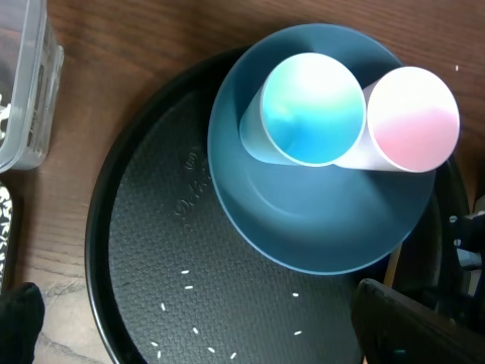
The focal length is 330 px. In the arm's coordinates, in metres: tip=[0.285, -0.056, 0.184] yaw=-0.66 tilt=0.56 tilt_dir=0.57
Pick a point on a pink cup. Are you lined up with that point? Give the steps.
Pink cup: at (405, 143)
Going straight down, the gripper lands at: (152, 236)
Error right in the picture ≈ 0.172 m
Error up in the picture ≈ 0.072 m
Picture right, in the arm's axes = (cos(yaw), sin(yaw)) = (cos(-0.66), sin(-0.66)) = (0.790, -0.613)
Picture up, in the arm's axes = (-sin(yaw), cos(yaw)) = (0.613, 0.790)
Move = error right * picture right + error up * picture up = 0.172 * (0.790, -0.613) + 0.072 * (0.613, 0.790) = (0.180, -0.049) m
New position = tip + move = (0.285, -0.056) + (0.180, -0.049) = (0.465, -0.105) m
Length of the move = sqrt(0.180^2 + (-0.049)^2) = 0.187 m
Lined up (within 0.02 m)? 0.187 >= 0.02, so no
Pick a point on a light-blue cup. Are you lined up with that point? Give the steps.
Light-blue cup: at (304, 116)
Going straight down, the gripper lands at: (152, 236)
Error right in the picture ≈ 0.119 m
Error up in the picture ≈ 0.098 m
Picture right, in the arm's axes = (cos(yaw), sin(yaw)) = (cos(-0.66), sin(-0.66)) = (0.790, -0.613)
Picture up, in the arm's axes = (-sin(yaw), cos(yaw)) = (0.613, 0.790)
Move = error right * picture right + error up * picture up = 0.119 * (0.790, -0.613) + 0.098 * (0.613, 0.790) = (0.154, 0.004) m
New position = tip + move = (0.285, -0.056) + (0.154, 0.004) = (0.439, -0.052) m
Length of the move = sqrt(0.154^2 + 0.004^2) = 0.154 m
Lined up (within 0.02 m)? 0.154 >= 0.02, so no
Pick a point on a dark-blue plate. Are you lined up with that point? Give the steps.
Dark-blue plate: at (324, 217)
Going straight down, the gripper lands at: (152, 236)
Error right in the picture ≈ 0.158 m
Error up in the picture ≈ 0.015 m
Picture right, in the arm's axes = (cos(yaw), sin(yaw)) = (cos(-0.66), sin(-0.66)) = (0.790, -0.613)
Picture up, in the arm's axes = (-sin(yaw), cos(yaw)) = (0.613, 0.790)
Move = error right * picture right + error up * picture up = 0.158 * (0.790, -0.613) + 0.015 * (0.613, 0.790) = (0.134, -0.085) m
New position = tip + move = (0.285, -0.056) + (0.134, -0.085) = (0.419, -0.141) m
Length of the move = sqrt(0.134^2 + (-0.085)^2) = 0.159 m
Lined up (within 0.02 m)? 0.159 >= 0.02, so no
